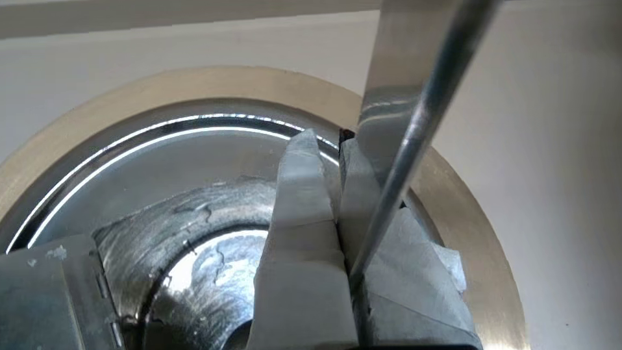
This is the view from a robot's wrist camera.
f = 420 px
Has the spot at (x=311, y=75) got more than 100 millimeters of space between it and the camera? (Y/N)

Y

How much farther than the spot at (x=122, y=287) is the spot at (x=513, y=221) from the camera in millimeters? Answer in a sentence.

From the viewpoint, the spot at (x=513, y=221) is farther than the spot at (x=122, y=287) by approximately 32 millimeters.

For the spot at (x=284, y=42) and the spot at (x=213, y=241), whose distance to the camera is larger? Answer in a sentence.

When the spot at (x=284, y=42) and the spot at (x=213, y=241) are compared by camera distance, the farther is the spot at (x=284, y=42).

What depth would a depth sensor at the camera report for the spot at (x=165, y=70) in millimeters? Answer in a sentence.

The spot at (x=165, y=70) sits 263 millimeters from the camera.

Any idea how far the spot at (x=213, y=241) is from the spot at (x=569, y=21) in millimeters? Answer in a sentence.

Measured point to point, the spot at (x=213, y=241) and the spot at (x=569, y=21) are 291 millimeters apart.

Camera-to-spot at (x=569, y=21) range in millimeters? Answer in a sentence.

The camera is separated from the spot at (x=569, y=21) by 302 millimeters.

